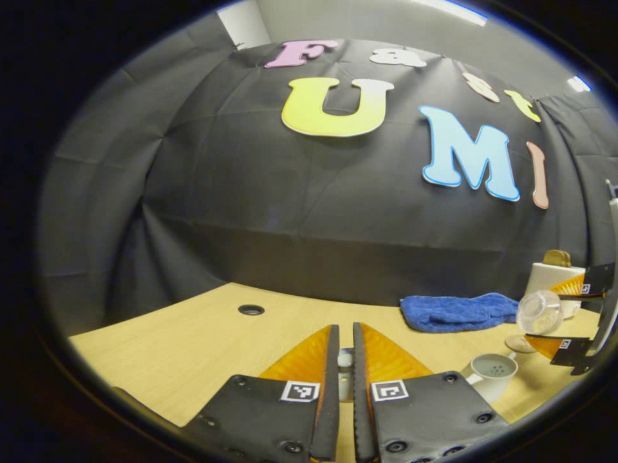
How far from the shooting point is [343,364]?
0.080 meters

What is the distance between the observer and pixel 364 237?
0.496 meters

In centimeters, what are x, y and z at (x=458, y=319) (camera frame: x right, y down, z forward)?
(30.6, 21.5, 31.1)

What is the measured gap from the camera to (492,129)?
0.417 meters

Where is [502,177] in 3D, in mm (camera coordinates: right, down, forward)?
(596, -208, 410)

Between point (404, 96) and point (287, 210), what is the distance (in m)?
0.579

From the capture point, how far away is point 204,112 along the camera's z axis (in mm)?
580

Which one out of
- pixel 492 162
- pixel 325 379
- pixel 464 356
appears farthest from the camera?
pixel 492 162

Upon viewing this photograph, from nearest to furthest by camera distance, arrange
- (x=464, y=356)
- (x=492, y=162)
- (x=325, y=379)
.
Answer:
(x=325, y=379) → (x=464, y=356) → (x=492, y=162)

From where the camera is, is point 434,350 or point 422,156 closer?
point 434,350

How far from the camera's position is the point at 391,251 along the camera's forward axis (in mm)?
485

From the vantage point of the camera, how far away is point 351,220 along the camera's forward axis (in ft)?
1.646

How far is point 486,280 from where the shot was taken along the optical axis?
0.428m

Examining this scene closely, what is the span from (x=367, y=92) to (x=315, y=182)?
39.9 centimetres

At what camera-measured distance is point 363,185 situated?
0.499 metres

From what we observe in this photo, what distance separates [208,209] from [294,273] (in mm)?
328

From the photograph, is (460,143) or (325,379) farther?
(460,143)

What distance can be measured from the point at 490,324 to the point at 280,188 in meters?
0.654

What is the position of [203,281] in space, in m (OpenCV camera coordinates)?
(-0.336, 0.170, 0.566)

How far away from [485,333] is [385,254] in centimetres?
33.7

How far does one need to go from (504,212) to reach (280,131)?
73.3 cm

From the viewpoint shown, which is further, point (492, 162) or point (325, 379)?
point (492, 162)

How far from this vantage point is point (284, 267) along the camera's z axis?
1.766 feet
